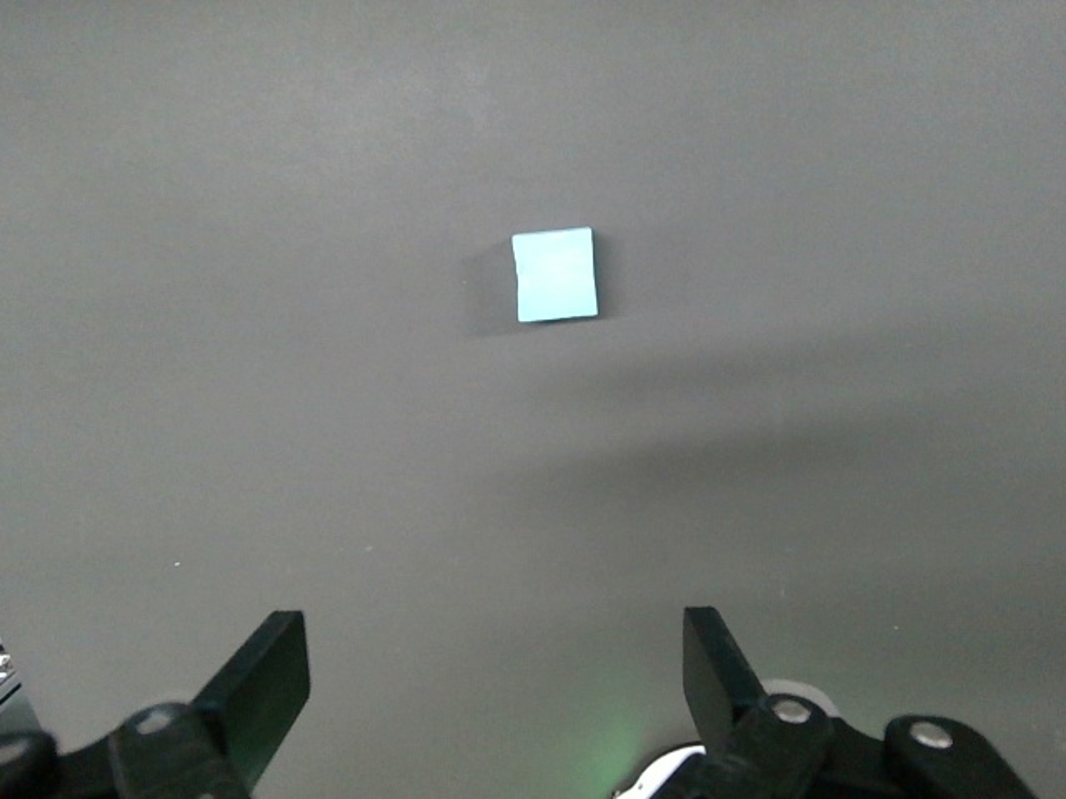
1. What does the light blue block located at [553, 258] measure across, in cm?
5.4
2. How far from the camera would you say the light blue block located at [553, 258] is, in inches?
18.2
